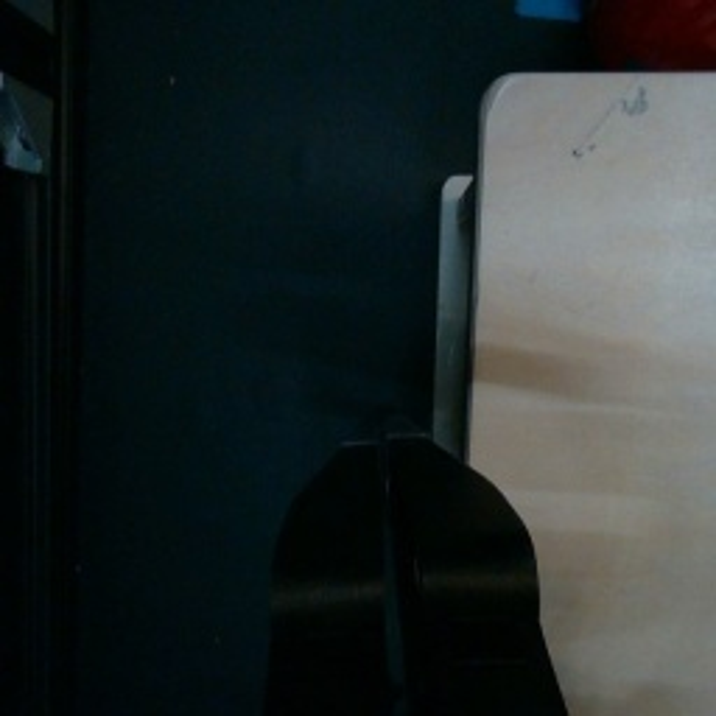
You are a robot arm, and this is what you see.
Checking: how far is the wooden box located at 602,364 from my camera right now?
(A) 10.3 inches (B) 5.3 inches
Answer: (B) 5.3 inches
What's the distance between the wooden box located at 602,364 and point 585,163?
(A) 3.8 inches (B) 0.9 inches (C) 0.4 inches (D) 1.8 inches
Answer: (D) 1.8 inches
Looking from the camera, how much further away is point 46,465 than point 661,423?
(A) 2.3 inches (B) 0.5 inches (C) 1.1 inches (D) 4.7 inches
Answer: (D) 4.7 inches
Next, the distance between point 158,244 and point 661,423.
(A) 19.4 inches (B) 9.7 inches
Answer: (B) 9.7 inches
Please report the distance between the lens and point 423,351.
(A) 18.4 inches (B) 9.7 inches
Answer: (B) 9.7 inches
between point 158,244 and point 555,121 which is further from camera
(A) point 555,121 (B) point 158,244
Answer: (B) point 158,244
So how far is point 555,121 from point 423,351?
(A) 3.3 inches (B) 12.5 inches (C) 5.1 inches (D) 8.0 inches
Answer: (C) 5.1 inches
